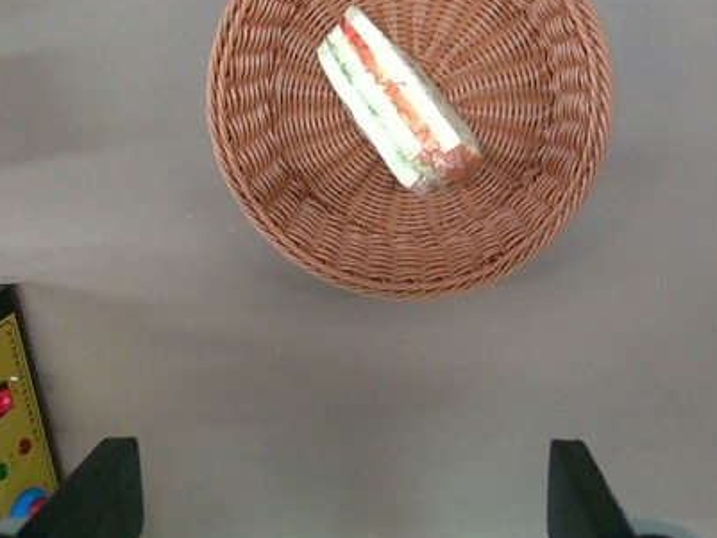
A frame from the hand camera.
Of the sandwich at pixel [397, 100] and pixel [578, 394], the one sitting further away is pixel [578, 394].
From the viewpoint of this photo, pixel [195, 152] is 579 mm away.
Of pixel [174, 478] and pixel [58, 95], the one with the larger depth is pixel [174, 478].
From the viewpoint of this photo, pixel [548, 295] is 587 mm away.
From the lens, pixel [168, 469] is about 691 mm away.
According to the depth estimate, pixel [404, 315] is 609 mm from the camera.
